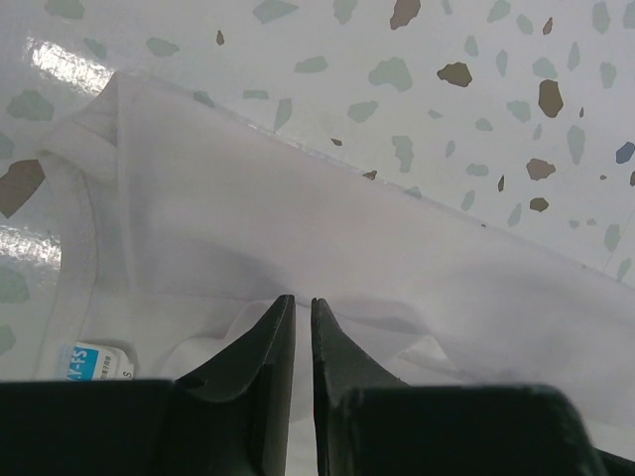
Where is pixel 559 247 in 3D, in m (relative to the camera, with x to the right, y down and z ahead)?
(0.145, 0.004, 0.237)

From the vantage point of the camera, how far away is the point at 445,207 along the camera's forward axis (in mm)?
206

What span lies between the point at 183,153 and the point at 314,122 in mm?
58

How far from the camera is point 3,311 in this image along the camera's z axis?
0.15 metres

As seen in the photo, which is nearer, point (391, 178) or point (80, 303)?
point (80, 303)

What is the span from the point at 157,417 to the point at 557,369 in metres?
0.29

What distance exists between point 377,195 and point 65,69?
13.8 centimetres

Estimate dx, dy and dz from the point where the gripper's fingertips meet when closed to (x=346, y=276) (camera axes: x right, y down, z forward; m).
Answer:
(0.020, -0.007, 0.047)

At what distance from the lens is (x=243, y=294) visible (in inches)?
7.21

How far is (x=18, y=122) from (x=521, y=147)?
0.23 meters

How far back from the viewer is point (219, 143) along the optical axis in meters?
0.16

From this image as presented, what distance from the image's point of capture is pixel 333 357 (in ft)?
0.28

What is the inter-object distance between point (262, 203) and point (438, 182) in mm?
92

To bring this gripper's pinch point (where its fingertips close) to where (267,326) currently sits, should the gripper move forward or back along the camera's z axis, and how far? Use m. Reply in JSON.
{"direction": "back", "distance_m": 0.040}

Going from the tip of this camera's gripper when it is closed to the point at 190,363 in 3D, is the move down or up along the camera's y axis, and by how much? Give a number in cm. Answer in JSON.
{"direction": "down", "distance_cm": 3.2}

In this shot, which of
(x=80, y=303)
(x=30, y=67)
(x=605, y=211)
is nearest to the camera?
(x=30, y=67)

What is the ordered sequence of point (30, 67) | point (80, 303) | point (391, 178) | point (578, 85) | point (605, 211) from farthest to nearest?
1. point (605, 211)
2. point (578, 85)
3. point (391, 178)
4. point (80, 303)
5. point (30, 67)

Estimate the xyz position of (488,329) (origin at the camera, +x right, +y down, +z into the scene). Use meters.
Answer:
(0.100, 0.054, 0.233)

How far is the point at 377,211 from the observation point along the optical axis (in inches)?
7.56

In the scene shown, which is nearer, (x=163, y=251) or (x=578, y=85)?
(x=163, y=251)

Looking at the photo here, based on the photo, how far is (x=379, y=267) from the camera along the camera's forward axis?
0.20 m

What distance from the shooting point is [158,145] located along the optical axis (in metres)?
0.15

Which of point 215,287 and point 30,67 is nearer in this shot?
point 30,67

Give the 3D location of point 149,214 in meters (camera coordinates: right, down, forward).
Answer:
(-0.073, -0.011, 0.161)

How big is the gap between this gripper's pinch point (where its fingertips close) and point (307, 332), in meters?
0.05

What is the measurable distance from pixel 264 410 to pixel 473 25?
0.643 ft

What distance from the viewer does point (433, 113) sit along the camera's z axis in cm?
19.0
